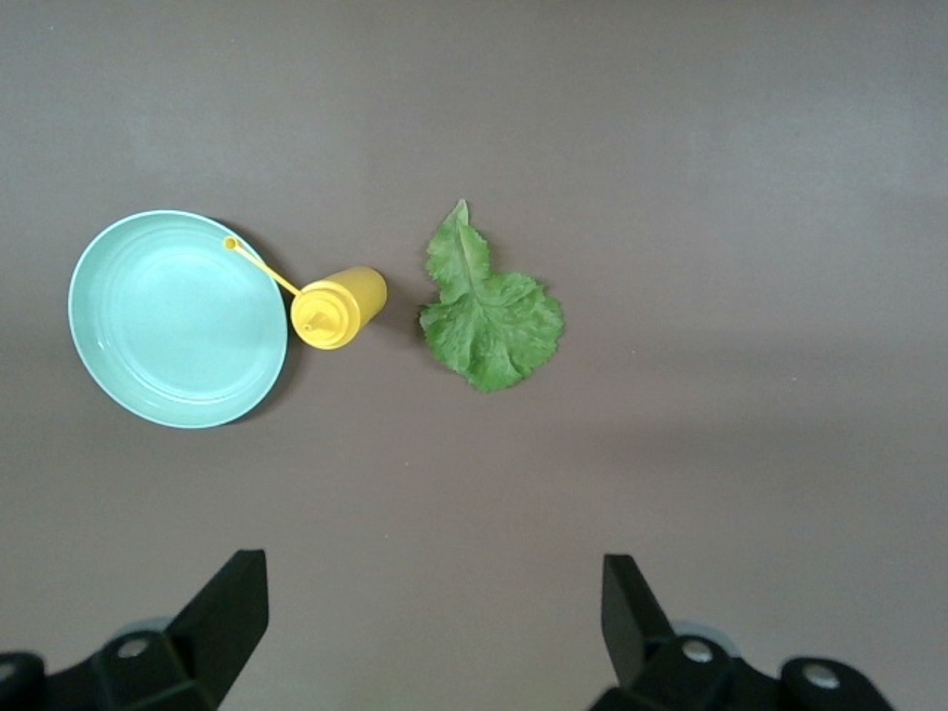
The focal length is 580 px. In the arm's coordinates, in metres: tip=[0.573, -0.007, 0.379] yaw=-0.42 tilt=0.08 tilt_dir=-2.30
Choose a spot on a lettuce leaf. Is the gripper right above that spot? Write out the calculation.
Lettuce leaf: pixel (489, 319)
Spot straight below the gripper: (471, 345)
Error right in the image ≈ 0.016 m
Error up in the image ≈ 0.023 m
Image right, in the arm's axes = (cos(yaw), sin(yaw)) = (cos(-0.42), sin(-0.42)) = (0.913, -0.408)
Image up, in the arm's axes = (-sin(yaw), cos(yaw)) = (0.408, 0.913)
Move = error right * image right + error up * image up = 0.016 * (0.913, -0.408) + 0.023 * (0.408, 0.913) = (0.024, 0.014) m
New position = tip + move = (0.573, -0.007) + (0.024, 0.014) = (0.597, 0.007) m
Length of the move = sqrt(0.024^2 + 0.014^2) = 0.028 m
Lined up (within 0.02 m)? 0.028 >= 0.02, so no
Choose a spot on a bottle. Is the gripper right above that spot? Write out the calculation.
Bottle: pixel (336, 307)
Spot straight below the gripper: (471, 345)
Error right in the image ≈ -0.086 m
Error up in the image ≈ 0.050 m
Image right, in the arm's axes = (cos(yaw), sin(yaw)) = (cos(-0.42), sin(-0.42)) = (0.913, -0.408)
Image up, in the arm's axes = (-sin(yaw), cos(yaw)) = (0.408, 0.913)
Move = error right * image right + error up * image up = -0.086 * (0.913, -0.408) + 0.050 * (0.408, 0.913) = (-0.058, 0.081) m
New position = tip + move = (0.573, -0.007) + (-0.058, 0.081) = (0.515, 0.074) m
Length of the move = sqrt((-0.058)^2 + 0.081^2) = 0.100 m
Lined up (within 0.02 m)? 0.100 >= 0.02, so no
